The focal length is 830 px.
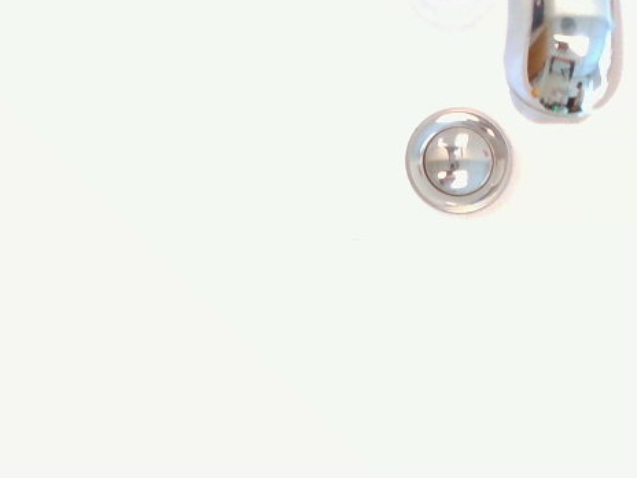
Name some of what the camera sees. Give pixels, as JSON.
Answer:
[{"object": "spout", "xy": [560, 17]}]

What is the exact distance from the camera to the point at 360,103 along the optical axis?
1.528 feet

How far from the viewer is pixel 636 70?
455mm

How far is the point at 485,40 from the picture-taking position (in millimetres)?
464

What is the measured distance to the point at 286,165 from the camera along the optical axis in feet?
1.531

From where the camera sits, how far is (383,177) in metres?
0.463

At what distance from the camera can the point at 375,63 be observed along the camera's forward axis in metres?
0.466
